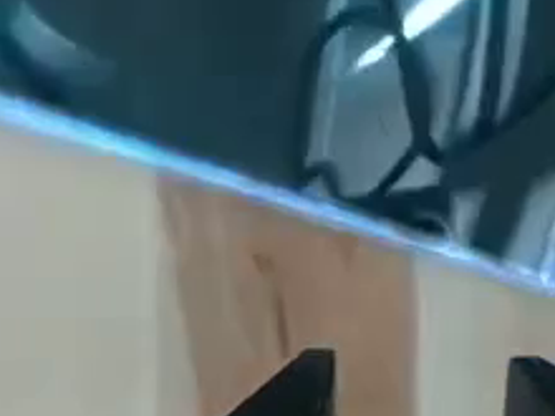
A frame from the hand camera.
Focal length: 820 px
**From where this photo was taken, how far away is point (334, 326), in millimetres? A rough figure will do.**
~138 mm

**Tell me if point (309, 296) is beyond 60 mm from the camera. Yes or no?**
yes

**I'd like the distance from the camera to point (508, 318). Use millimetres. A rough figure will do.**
~135 mm

